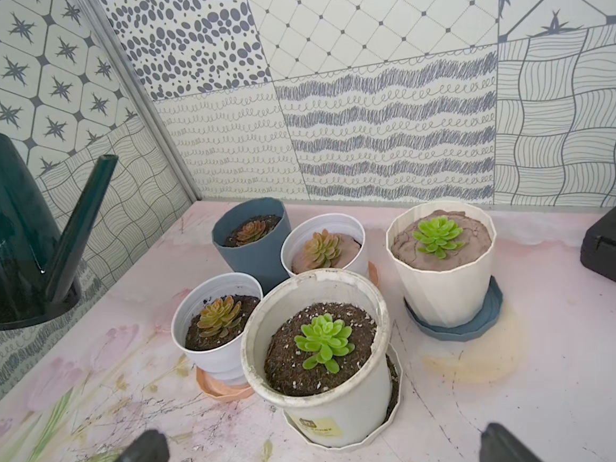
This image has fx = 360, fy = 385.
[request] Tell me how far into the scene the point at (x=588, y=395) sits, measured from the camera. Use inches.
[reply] ~15.1 inches
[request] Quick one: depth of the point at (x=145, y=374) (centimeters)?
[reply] ~60.4 centimeters
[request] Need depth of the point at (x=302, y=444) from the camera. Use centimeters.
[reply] ~44.1 centimeters
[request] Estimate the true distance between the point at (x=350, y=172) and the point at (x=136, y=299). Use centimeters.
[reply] ~53.0 centimeters
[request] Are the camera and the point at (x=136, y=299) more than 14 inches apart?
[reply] Yes
